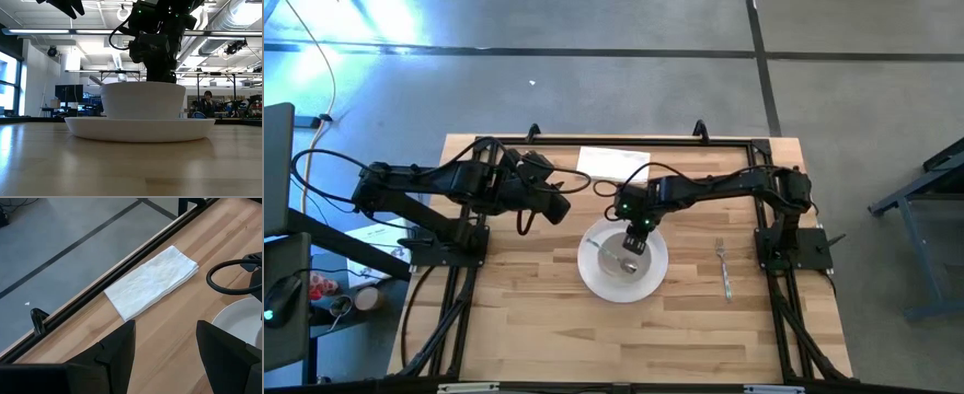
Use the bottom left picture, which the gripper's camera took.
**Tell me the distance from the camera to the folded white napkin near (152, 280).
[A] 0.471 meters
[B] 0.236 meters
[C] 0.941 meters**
[A]

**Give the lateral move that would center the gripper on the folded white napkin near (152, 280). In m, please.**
0.014 meters to the left

